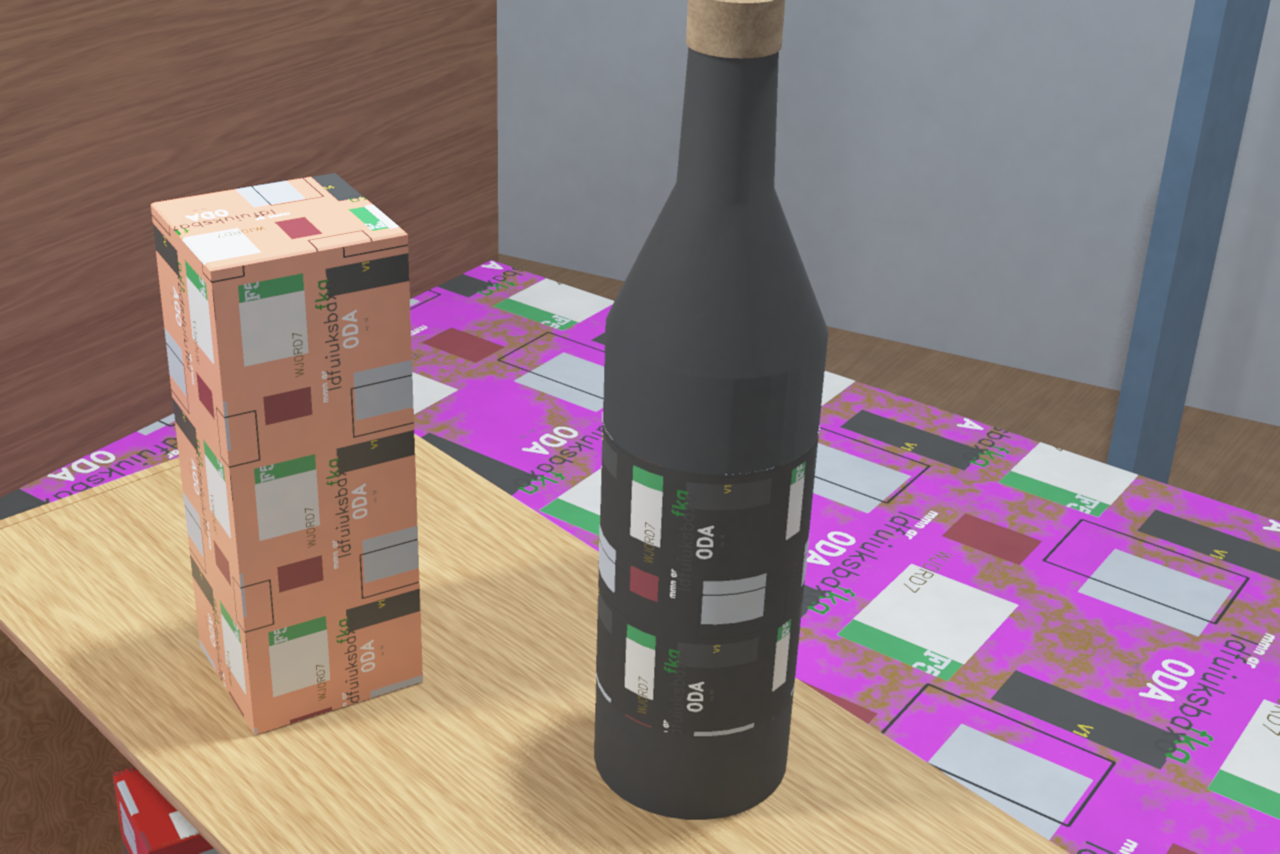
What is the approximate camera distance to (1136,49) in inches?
125.39

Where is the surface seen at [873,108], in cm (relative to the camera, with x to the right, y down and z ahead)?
(46.9, -63.9, 345.2)

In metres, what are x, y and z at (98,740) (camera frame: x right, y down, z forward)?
(-0.279, 0.162, 0.886)

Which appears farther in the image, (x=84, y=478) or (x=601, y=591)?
(x=84, y=478)

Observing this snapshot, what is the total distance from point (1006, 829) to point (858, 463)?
0.824m

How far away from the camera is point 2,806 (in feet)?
2.824

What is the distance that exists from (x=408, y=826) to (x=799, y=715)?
0.166 meters

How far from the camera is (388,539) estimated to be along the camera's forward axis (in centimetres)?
66.7

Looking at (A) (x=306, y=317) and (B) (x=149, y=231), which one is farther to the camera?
(B) (x=149, y=231)

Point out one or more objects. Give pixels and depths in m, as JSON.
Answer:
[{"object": "bottle", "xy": [709, 453], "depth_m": 0.566}]

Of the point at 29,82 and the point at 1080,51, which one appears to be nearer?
the point at 29,82

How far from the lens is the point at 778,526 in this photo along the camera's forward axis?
0.589m

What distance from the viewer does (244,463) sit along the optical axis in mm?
619

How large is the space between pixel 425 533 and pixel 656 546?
0.244m

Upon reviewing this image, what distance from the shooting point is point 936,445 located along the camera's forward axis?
1.490 metres

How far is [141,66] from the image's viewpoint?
4.425 feet

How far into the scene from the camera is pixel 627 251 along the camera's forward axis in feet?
12.612

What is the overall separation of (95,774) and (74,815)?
0.95 inches
